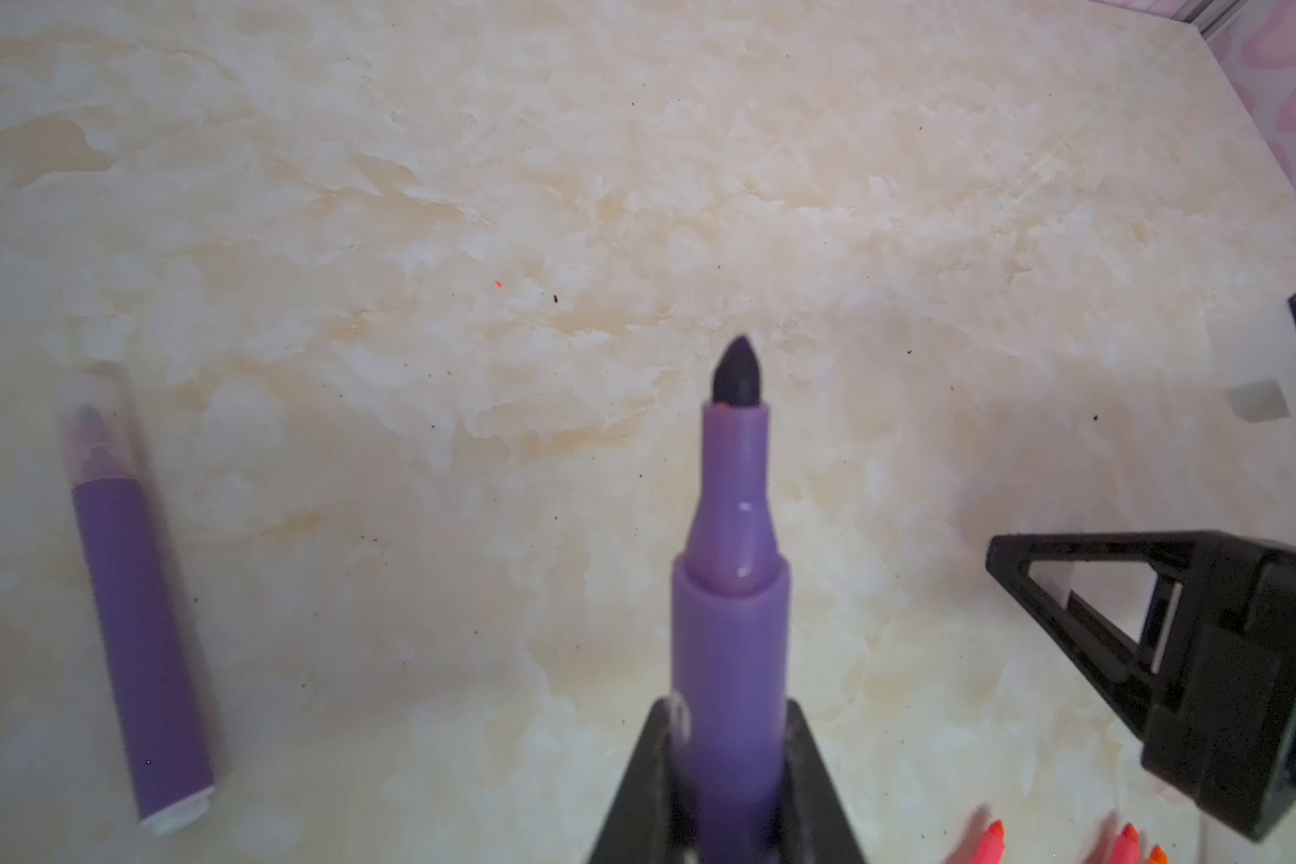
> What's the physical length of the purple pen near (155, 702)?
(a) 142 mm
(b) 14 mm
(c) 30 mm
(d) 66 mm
a
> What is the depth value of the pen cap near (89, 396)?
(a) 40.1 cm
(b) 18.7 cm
b
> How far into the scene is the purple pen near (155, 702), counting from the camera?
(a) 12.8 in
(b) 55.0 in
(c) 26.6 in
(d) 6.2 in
d
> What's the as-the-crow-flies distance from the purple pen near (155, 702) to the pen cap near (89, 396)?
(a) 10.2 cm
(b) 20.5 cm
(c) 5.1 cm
a
